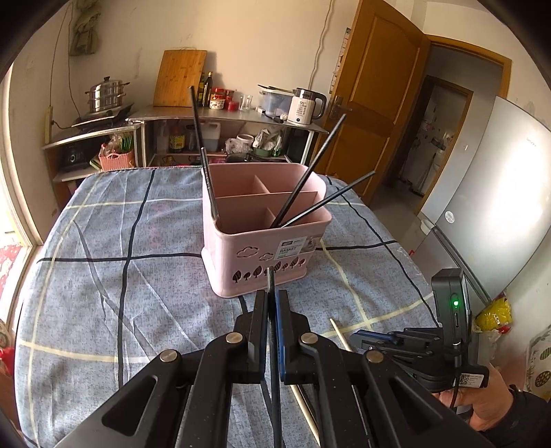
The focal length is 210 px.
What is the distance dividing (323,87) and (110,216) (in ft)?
5.70

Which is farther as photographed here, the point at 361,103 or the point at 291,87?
the point at 291,87

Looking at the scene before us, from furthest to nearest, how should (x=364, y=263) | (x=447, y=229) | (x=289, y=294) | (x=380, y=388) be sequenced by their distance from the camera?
1. (x=447, y=229)
2. (x=364, y=263)
3. (x=289, y=294)
4. (x=380, y=388)

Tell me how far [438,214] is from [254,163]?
9.443 ft

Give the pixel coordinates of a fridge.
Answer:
[489, 193]

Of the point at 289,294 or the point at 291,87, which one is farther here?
the point at 291,87

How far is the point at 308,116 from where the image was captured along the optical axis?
3.599 feet

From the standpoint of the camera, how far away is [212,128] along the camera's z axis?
126.7 cm

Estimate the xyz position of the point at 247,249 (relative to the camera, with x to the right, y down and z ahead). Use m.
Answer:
(-0.027, 0.009, 0.224)

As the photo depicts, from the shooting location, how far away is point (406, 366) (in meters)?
0.14

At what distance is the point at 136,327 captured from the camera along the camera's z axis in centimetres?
20.0

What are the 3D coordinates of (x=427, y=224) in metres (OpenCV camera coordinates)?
(1.936, -0.214, 2.129)

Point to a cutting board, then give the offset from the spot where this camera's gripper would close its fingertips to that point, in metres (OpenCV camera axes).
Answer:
[179, 78], offset (-0.621, -1.120, 0.863)

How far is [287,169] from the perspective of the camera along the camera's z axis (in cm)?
28.6

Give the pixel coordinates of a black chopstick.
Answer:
[271,281]

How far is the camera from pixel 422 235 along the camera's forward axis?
2.09 m

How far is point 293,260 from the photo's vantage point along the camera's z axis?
0.29m

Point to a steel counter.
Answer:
(227,115)

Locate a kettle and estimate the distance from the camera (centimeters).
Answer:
(307,105), 104.2 centimeters

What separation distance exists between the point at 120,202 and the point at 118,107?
100.8cm

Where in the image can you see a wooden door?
(372,97)

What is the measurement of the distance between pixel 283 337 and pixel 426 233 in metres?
2.70

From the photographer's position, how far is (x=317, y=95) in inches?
39.93
